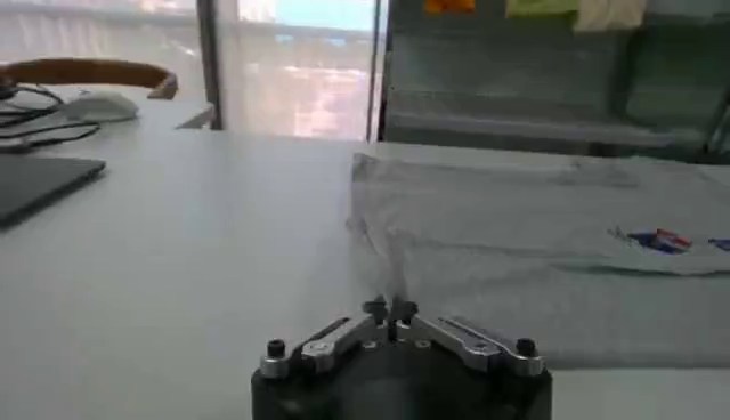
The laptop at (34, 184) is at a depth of 33.7 centimetres.
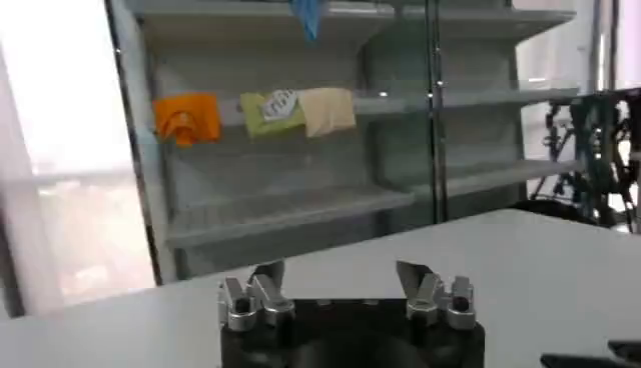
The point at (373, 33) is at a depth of 142.1 centimetres.
